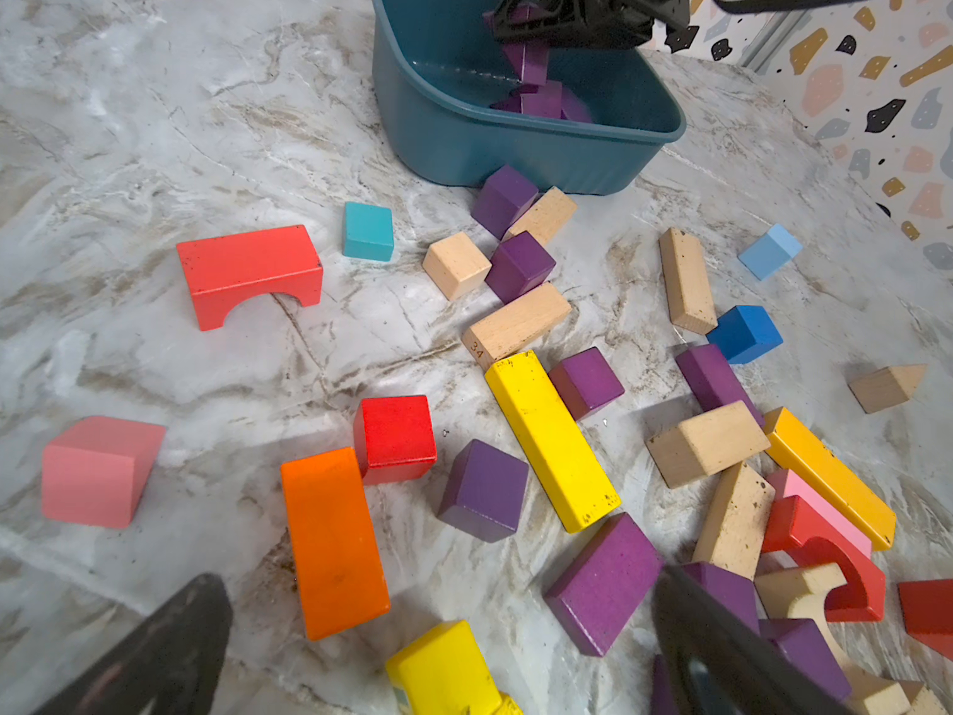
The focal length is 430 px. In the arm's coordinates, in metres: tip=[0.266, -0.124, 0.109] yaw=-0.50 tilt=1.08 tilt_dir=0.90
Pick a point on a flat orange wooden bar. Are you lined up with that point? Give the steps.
Flat orange wooden bar: at (330, 543)
Spot straight below the gripper: (386, 607)
Gap right in the image ≈ -0.023 m
Gap up in the image ≈ 0.018 m
Image right, in the arm's axes = (cos(yaw), sin(yaw)) = (cos(-0.50), sin(-0.50)) = (0.878, -0.479)
Image up, in the arm's axes = (-sin(yaw), cos(yaw)) = (0.479, 0.878)
Move = gap right · image right + gap up · image up = -0.023 · (0.878, -0.479) + 0.018 · (0.479, 0.878) = (-0.012, 0.027) m
New position = tip + move = (0.266, -0.124) + (-0.012, 0.027) = (0.254, -0.097) m
Length of the move = √((-0.012)² + 0.027²) = 0.030 m
Lined up (within 0.02 m)? 0.030 ≥ 0.02, so no
